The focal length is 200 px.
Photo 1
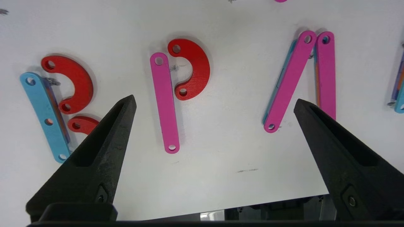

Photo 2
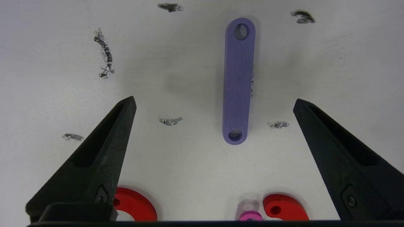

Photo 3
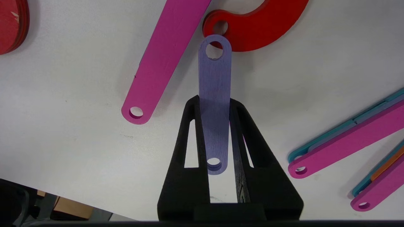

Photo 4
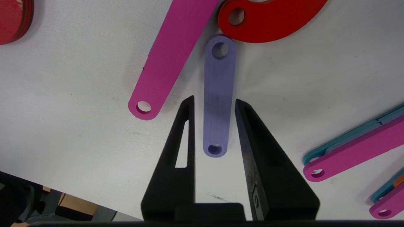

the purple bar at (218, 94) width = 1.8 centimeters.
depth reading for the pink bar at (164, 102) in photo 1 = 24.3 centimeters.
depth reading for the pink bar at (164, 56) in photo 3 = 11.8 centimeters.
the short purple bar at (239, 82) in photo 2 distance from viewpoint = 13.9 centimeters.
